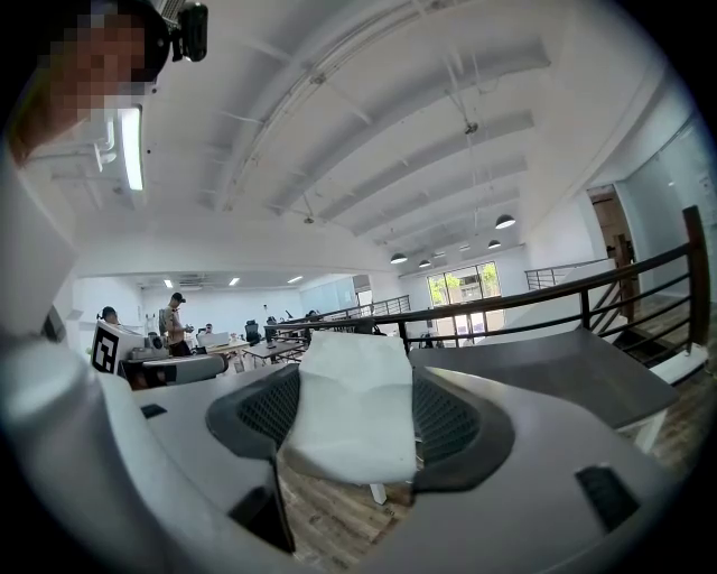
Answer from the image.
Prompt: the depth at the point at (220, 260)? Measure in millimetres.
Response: About 2905 millimetres.

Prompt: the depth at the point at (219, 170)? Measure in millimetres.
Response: About 2100 millimetres.

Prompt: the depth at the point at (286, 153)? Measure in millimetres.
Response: About 2381 millimetres.

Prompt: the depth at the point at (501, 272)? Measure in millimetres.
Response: About 5957 millimetres.

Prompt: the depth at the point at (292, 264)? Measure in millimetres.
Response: About 4271 millimetres.

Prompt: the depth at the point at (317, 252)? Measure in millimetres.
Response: About 4927 millimetres.

